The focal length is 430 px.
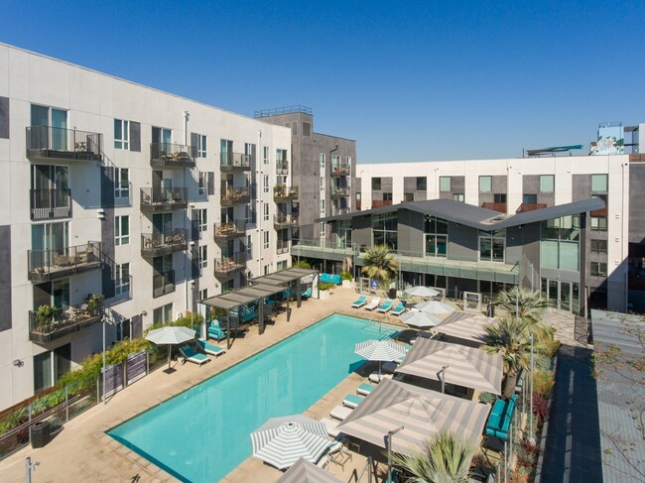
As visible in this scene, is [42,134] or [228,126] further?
[228,126]

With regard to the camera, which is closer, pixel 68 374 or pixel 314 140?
pixel 68 374

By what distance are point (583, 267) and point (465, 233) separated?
802 cm

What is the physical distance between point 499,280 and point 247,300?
16.9m

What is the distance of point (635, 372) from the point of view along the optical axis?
13.9 metres

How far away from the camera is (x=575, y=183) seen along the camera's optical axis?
3934 cm

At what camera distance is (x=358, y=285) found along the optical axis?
3581 cm

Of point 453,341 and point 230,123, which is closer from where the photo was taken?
point 453,341

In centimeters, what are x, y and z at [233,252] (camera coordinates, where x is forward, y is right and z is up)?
(3136, -650, -80)

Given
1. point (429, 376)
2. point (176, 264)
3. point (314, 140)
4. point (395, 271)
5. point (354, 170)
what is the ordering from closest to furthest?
point (429, 376), point (176, 264), point (395, 271), point (314, 140), point (354, 170)

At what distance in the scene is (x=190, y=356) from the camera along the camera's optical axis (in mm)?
21688

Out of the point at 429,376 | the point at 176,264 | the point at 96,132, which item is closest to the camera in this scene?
the point at 429,376

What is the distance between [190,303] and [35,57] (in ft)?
50.0

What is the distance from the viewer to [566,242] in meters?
29.8

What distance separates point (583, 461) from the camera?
45.3ft

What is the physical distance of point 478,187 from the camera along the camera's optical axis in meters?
45.9

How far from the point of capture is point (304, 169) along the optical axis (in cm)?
3991

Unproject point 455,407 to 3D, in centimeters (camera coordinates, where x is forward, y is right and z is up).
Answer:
(1328, 414, -513)

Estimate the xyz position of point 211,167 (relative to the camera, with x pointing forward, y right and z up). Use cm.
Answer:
(2883, -744, 501)

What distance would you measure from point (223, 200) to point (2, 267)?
1457 cm

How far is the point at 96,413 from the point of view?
1686 cm

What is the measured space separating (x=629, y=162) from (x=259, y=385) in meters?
36.3

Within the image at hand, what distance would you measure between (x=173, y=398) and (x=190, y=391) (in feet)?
2.93
